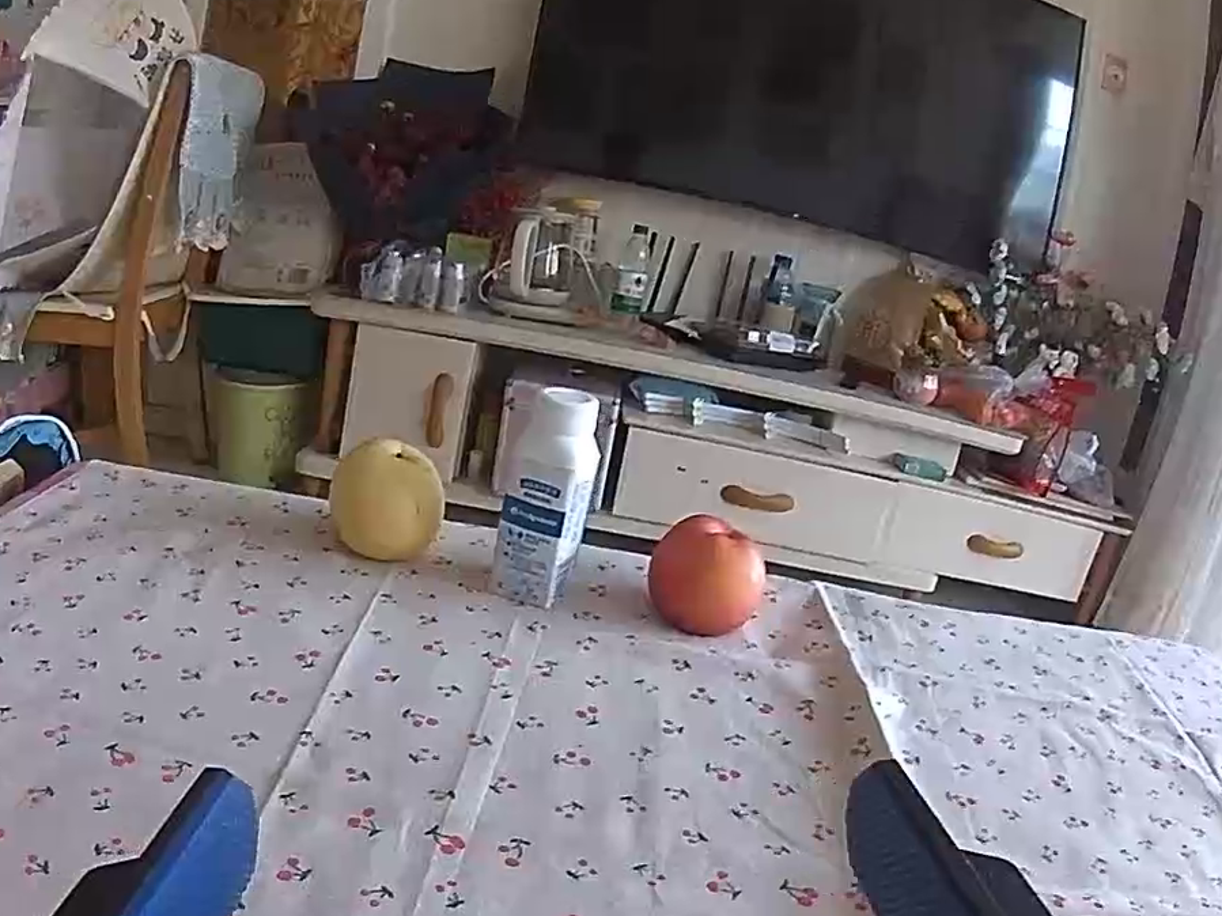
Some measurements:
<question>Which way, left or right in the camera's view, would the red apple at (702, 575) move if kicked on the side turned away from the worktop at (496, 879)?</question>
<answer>Left.</answer>
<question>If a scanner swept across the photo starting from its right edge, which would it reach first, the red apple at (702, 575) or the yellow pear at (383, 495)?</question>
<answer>The red apple.</answer>
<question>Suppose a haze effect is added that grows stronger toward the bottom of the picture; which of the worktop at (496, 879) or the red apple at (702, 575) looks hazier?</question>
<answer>The worktop.</answer>
